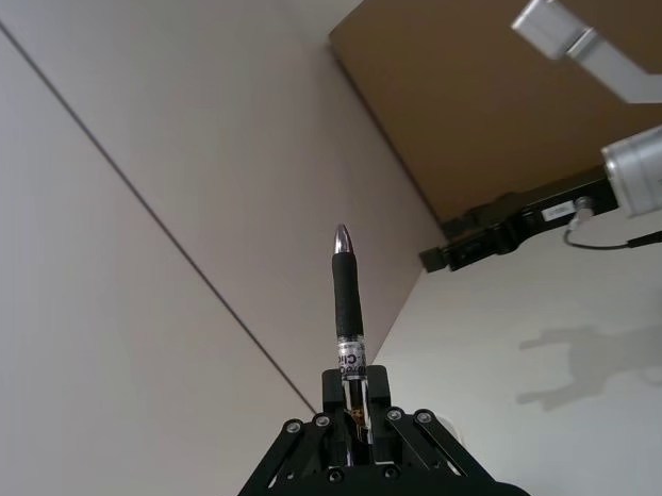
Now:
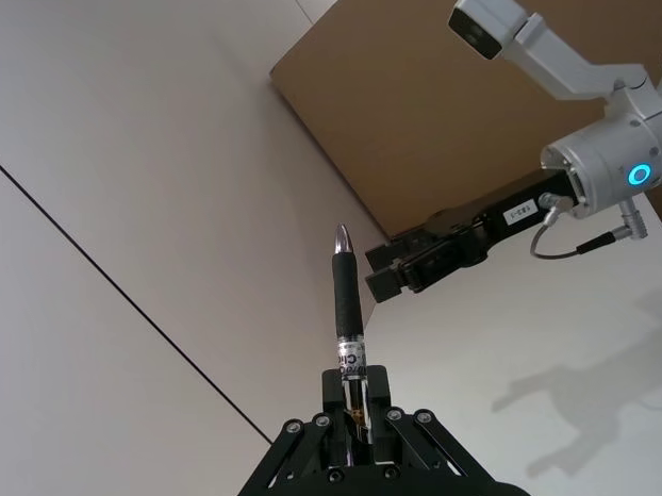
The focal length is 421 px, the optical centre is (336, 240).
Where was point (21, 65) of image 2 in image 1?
[93, 12]
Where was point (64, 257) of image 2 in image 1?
[124, 203]
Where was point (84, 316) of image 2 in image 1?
[140, 262]
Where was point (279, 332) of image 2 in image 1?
[320, 297]
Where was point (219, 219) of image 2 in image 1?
[270, 180]
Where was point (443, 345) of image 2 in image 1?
[486, 325]
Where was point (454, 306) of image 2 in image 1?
[500, 287]
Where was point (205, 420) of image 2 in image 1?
[246, 374]
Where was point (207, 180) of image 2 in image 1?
[260, 140]
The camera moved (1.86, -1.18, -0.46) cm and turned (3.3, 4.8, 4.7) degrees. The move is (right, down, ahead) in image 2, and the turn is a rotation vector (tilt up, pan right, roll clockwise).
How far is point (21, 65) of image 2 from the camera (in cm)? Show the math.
Match in image 1: (93, 12)
Lens distortion: small
With the camera's turn undone = (93, 12) rotated by (-3.3, -4.8, -4.7) degrees = (34, 53)
Shift in x = 34 - 21 = 13 px
Pixels from centre = 34 - 336 = -302 px
Depth = (focal length * move right - pixels from centre * move ahead) / shift = (421 * 1.86 - (-302) * (-0.46)) / 13 = (783.06 - 138.92) / 13 = 644.14 / 13 = 49.5 cm
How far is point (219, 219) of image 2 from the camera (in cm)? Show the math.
Match in image 1: (270, 180)
Lens distortion: small
With the camera's turn undone = (270, 180) rotated by (-3.3, -4.8, -4.7) degrees = (230, 211)
Shift in x = 230 - 219 = 11 px
Pixels from centre = 230 - 336 = -106 px
Depth = (focal length * move right - pixels from centre * move ahead) / shift = (421 * 1.86 - (-106) * (-0.46)) / 11 = (783.06 - 48.76) / 11 = 734.3 / 11 = 66.8 cm
